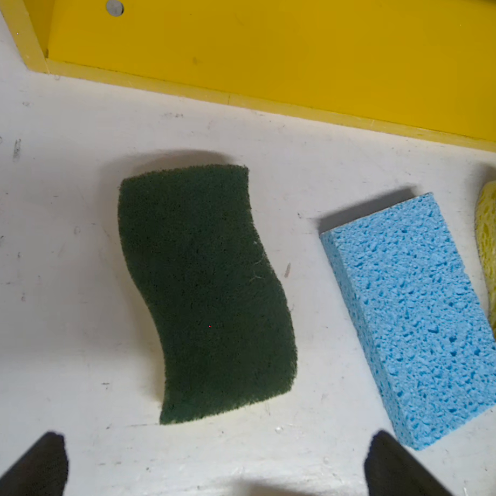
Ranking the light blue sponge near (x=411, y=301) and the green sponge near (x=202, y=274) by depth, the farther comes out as the light blue sponge.
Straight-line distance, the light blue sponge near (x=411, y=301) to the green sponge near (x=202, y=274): 5 inches.
